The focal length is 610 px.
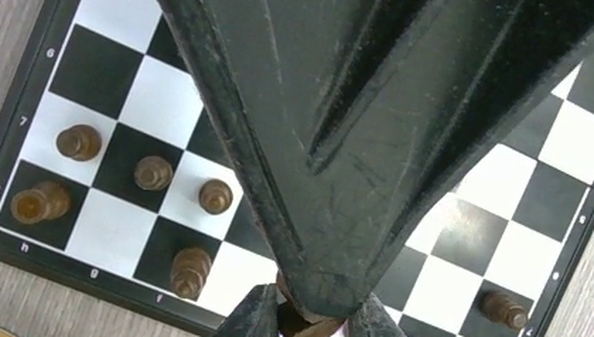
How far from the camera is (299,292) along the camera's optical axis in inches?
4.11

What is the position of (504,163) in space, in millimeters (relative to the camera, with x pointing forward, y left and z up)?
(298, -102, 2)

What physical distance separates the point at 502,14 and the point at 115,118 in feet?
0.720

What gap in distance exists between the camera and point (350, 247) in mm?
101

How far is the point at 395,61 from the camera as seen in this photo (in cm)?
8.2

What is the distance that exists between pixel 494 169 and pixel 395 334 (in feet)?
0.686

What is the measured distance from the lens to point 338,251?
0.101 m

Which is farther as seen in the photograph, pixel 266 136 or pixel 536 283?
pixel 536 283

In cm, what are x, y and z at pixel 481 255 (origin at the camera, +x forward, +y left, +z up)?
(29.9, -9.2, -4.3)

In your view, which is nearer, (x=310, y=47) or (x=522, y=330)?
(x=310, y=47)

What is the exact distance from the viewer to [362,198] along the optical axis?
97 millimetres

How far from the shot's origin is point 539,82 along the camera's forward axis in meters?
0.084

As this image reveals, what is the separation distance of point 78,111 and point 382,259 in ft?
0.676

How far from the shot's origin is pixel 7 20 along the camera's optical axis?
11.19 inches

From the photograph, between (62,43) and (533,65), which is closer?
(533,65)

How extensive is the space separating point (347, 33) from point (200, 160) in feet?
0.672

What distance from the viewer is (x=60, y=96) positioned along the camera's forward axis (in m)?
0.273
